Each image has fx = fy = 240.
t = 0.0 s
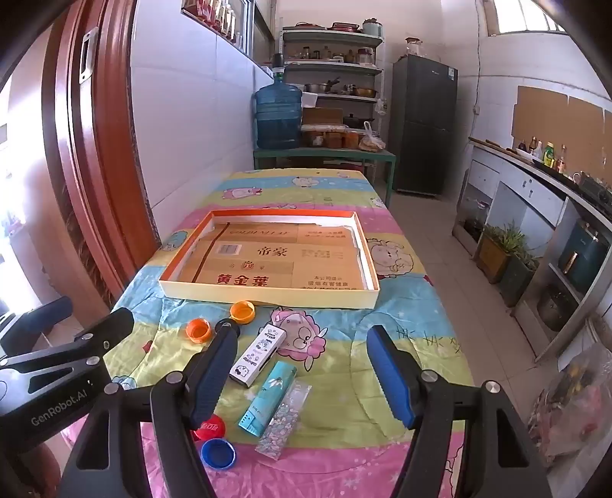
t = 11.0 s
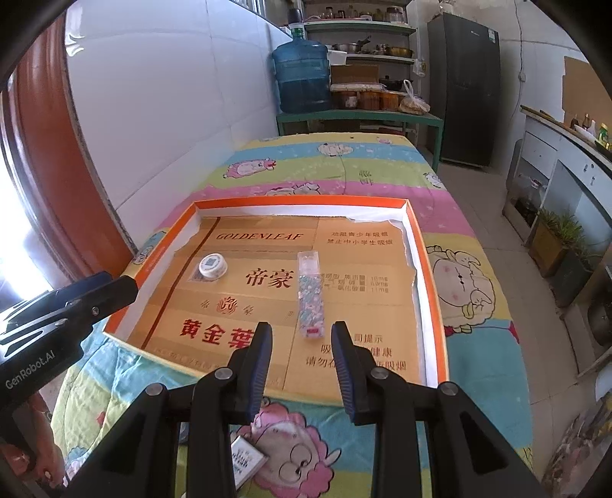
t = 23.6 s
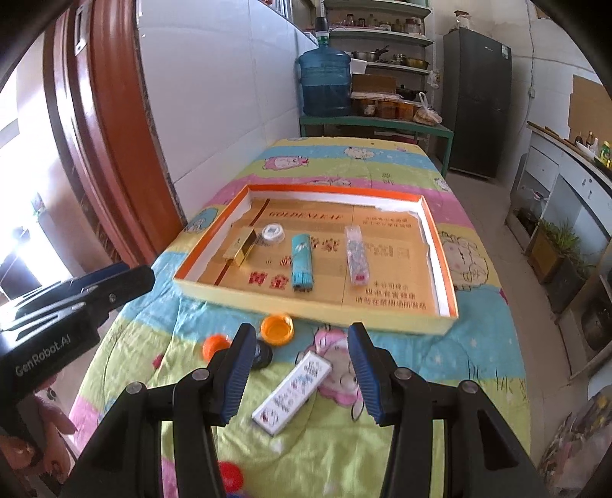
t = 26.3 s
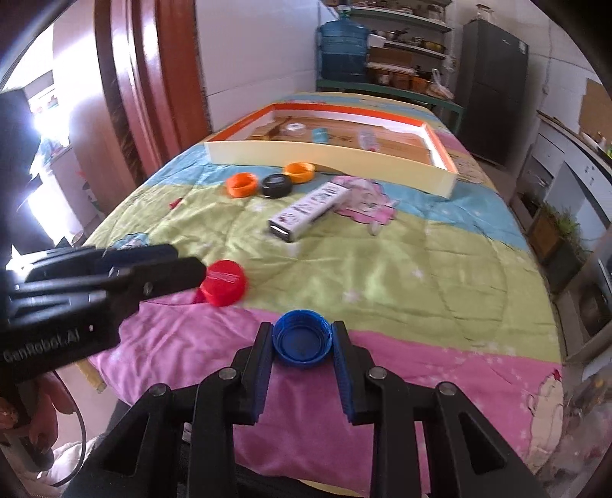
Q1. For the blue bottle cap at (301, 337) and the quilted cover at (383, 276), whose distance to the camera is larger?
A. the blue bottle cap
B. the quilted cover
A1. B

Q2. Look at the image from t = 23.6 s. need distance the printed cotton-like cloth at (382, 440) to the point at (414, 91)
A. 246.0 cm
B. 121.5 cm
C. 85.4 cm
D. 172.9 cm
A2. A

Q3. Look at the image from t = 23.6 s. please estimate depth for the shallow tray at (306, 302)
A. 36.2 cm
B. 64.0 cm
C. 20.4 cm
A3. C

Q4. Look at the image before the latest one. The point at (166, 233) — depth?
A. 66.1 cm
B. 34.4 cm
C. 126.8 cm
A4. B

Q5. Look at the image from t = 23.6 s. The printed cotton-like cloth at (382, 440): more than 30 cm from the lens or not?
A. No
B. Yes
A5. A

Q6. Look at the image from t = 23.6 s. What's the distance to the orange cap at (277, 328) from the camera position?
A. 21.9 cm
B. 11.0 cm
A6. A

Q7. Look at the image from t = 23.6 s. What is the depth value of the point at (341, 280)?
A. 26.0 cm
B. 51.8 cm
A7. A

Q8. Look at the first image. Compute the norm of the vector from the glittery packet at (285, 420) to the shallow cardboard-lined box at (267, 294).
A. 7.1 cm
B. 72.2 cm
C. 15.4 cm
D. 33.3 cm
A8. C

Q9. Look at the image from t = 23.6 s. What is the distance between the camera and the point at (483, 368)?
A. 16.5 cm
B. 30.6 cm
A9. A

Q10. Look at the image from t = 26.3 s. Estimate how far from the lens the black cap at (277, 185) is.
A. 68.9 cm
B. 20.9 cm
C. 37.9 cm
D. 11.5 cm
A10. B

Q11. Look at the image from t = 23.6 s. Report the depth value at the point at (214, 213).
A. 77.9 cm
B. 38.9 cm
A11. B

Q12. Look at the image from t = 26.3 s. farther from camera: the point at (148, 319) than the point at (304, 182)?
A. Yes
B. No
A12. B

